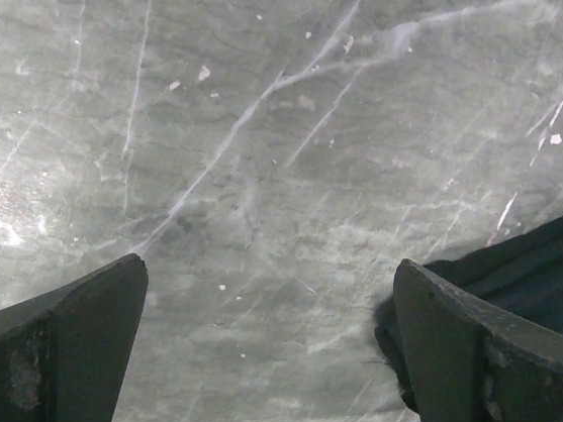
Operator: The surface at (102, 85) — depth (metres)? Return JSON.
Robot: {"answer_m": 0.175}
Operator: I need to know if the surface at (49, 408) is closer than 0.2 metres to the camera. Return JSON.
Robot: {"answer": true}
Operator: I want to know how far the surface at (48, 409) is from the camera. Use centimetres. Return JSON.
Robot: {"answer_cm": 8.9}
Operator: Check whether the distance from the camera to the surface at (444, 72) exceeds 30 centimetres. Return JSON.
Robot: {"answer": false}
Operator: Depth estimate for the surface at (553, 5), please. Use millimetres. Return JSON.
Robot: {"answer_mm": 223}
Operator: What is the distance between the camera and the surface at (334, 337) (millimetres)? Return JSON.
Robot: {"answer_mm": 251}
